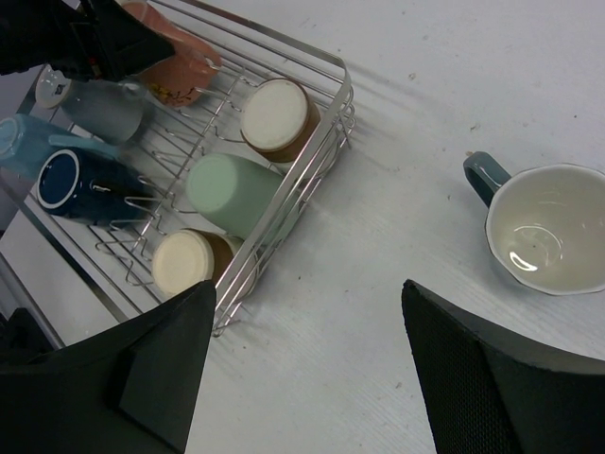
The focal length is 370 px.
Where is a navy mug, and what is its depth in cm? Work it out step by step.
Pixel: (85, 186)
Edge pixels: (85, 223), (103, 156)
Size in the image = sqrt((103 - 85)^2 + (223 - 156)^2) = 69 px
Physical size: about 8.2 cm
Distance from the camera = focal length * physical size / size in the image = 370 * 8.2 / 69 = 44.0 cm
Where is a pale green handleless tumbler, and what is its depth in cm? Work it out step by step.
Pixel: (232, 189)
Edge pixels: (192, 169), (264, 210)
Size in the image = sqrt((264 - 192)^2 + (210 - 169)^2) = 83 px
Physical size: about 6.9 cm
Distance from the camera = focal length * physical size / size in the image = 370 * 6.9 / 83 = 30.8 cm
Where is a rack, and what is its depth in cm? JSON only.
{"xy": [257, 54], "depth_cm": 48.1}
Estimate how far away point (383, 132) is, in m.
0.396
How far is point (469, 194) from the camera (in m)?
0.352
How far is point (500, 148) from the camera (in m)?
0.348
